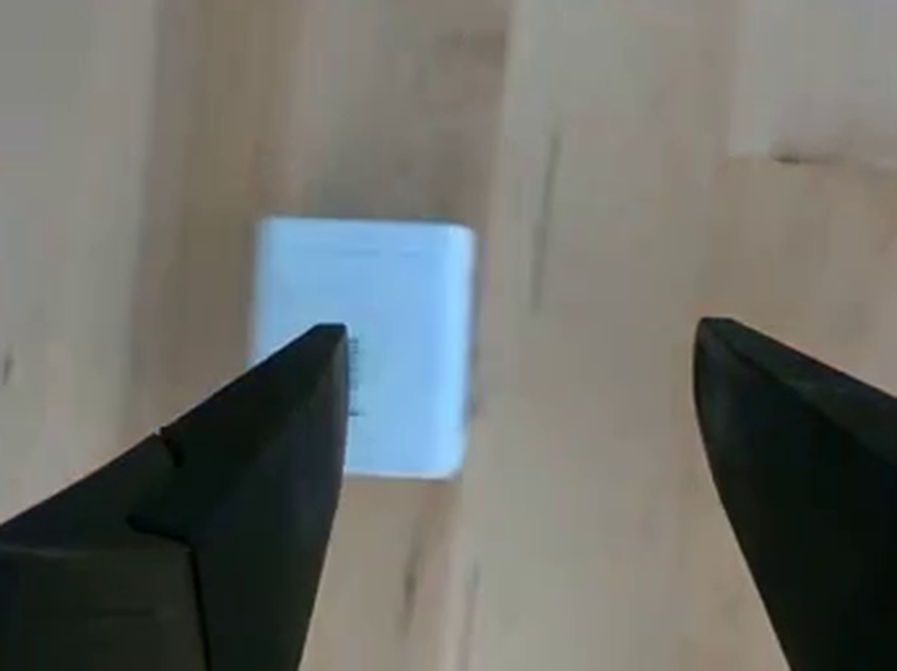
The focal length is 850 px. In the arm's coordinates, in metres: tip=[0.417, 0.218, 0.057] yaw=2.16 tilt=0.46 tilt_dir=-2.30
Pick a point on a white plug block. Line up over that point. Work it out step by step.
White plug block: pixel (373, 276)
Going straight down, the gripper lands at: (549, 340)
Error right in the picture ≈ -0.030 m
Error up in the picture ≈ 0.013 m
Picture right, in the arm's axes = (cos(yaw), sin(yaw)) = (cos(2.16), sin(2.16)) = (-0.556, 0.831)
Picture up, in the arm's axes = (-sin(yaw), cos(yaw)) = (-0.831, -0.556)
Move = error right × picture right + error up × picture up = -0.030 × (-0.556, 0.831) + 0.013 × (-0.831, -0.556) = (0.006, -0.032) m
Goal = tip + move = (0.417, 0.218) + (0.006, -0.032) = (0.423, 0.186) m
Length of the move = √(0.006² + (-0.032)²) = 0.033 m
Lined up before moving (within 0.02 m)? 0.033 ≥ 0.02, so no
